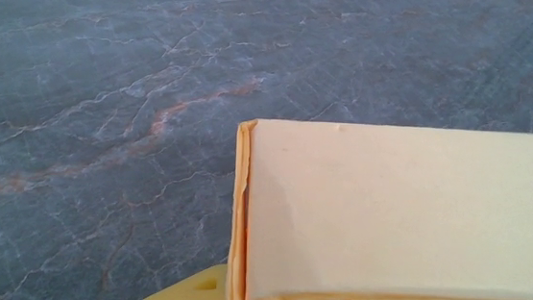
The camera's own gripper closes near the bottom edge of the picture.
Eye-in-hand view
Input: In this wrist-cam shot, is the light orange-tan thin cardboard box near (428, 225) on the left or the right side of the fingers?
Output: Pretty sure it's right.
